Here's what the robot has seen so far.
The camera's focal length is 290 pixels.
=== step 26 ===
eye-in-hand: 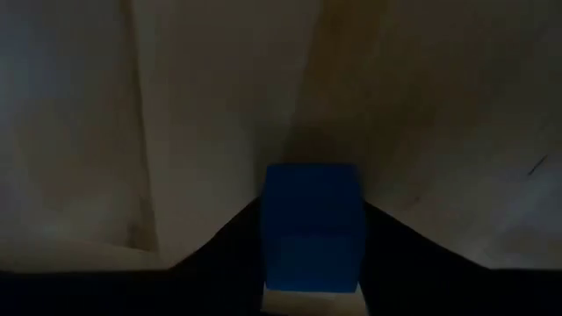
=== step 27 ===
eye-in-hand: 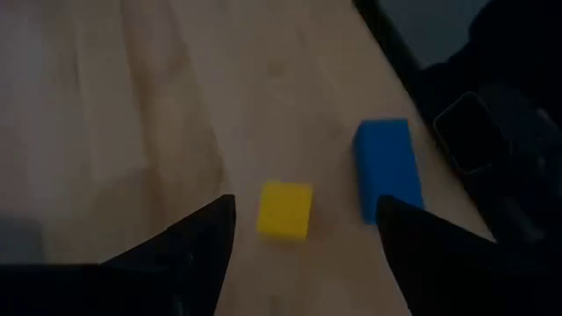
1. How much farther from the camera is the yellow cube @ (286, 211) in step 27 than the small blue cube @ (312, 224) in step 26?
8.3 cm
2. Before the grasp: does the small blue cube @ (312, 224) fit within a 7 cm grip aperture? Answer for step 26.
Yes
